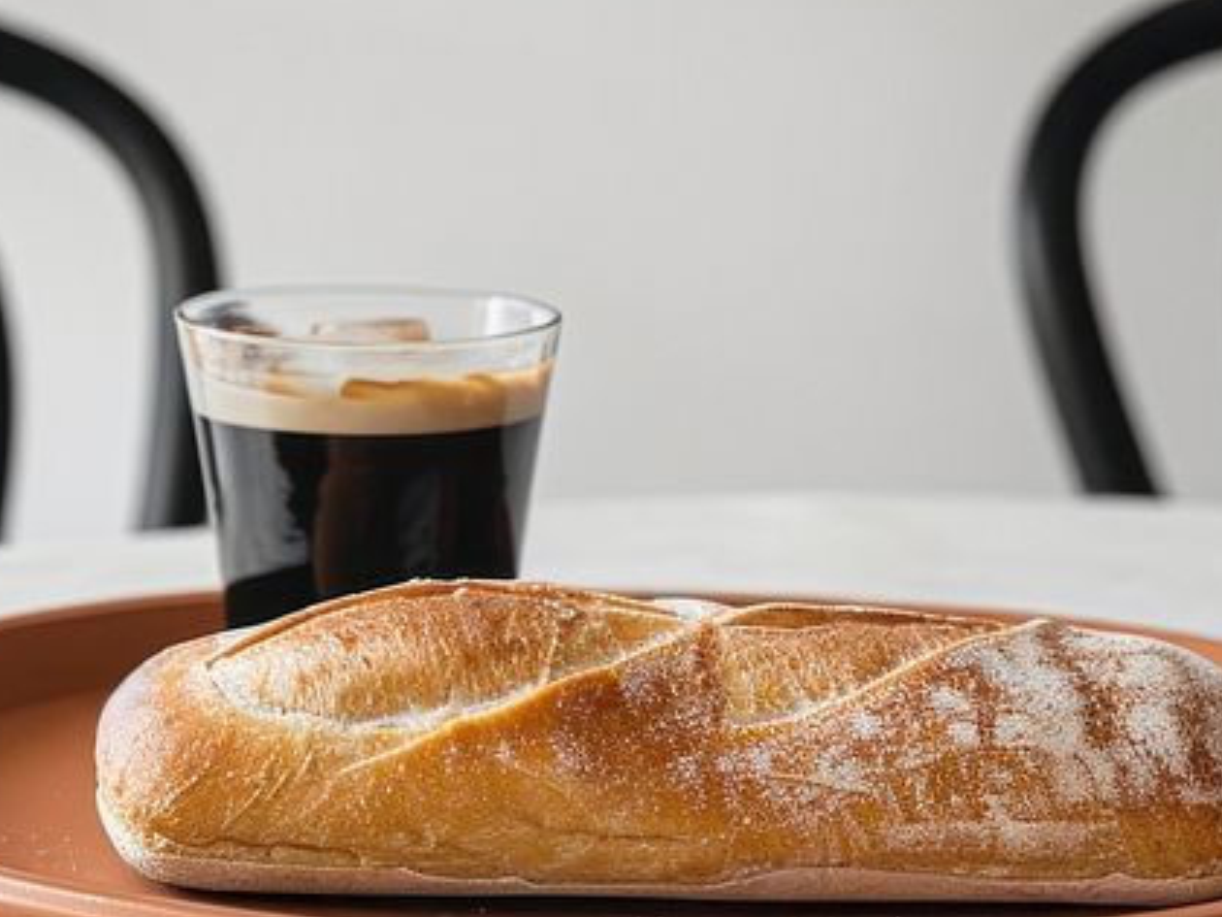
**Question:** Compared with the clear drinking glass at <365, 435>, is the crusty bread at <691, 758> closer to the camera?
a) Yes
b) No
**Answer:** a

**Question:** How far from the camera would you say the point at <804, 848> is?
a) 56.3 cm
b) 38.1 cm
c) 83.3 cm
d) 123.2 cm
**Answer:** c

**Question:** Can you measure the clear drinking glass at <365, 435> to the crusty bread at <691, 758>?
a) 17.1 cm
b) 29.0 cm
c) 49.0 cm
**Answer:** a

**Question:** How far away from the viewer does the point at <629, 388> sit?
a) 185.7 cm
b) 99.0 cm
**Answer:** a

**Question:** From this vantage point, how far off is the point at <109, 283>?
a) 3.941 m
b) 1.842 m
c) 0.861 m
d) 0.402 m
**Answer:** b

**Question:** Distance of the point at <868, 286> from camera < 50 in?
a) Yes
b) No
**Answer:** b

